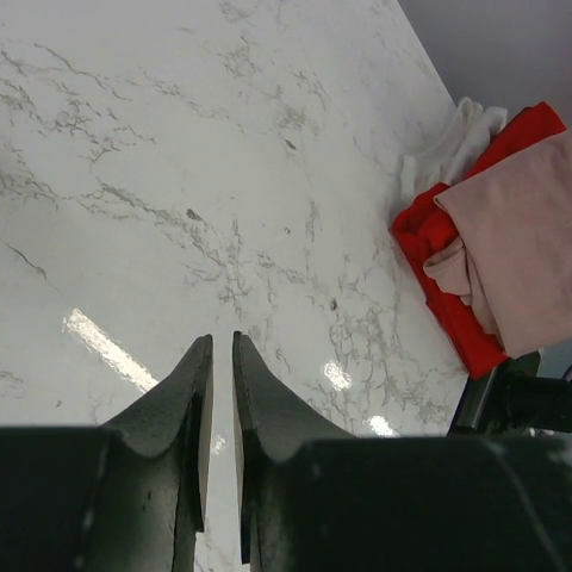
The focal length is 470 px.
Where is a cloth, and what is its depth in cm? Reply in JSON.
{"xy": [524, 217], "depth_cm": 45.4}
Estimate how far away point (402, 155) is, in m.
0.519
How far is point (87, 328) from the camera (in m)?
0.306
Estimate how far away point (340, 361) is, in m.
0.435
